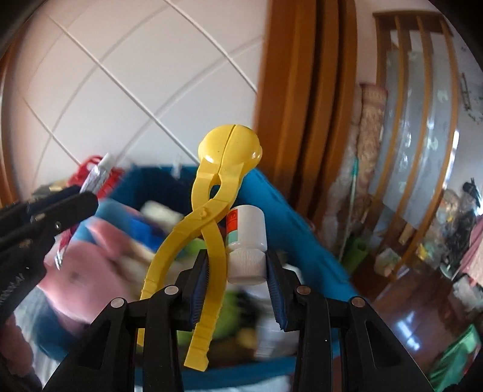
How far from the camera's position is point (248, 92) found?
0.720 meters

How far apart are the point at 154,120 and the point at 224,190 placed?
0.747 metres

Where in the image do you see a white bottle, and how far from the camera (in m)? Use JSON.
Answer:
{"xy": [246, 240], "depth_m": 0.108}

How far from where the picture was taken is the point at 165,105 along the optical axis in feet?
2.171

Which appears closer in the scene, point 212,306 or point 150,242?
point 212,306

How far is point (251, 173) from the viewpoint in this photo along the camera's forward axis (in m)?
0.585

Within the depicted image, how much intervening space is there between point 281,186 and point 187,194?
1.435 ft

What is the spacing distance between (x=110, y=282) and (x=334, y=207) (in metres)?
1.105

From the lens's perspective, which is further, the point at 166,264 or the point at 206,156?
the point at 206,156

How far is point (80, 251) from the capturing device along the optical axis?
136 millimetres

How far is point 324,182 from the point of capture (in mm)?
886

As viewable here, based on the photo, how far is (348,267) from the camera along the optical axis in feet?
3.657

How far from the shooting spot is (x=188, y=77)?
62.6 cm

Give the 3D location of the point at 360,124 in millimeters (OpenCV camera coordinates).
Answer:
(690, -460, 810)

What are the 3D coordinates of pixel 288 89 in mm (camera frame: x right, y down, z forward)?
(208, -478, 643)

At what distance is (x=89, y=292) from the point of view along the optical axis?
11.3 cm

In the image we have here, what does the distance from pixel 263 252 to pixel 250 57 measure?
86.2 centimetres

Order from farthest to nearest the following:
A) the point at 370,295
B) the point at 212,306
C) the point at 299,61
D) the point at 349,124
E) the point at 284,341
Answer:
the point at 370,295, the point at 349,124, the point at 299,61, the point at 284,341, the point at 212,306
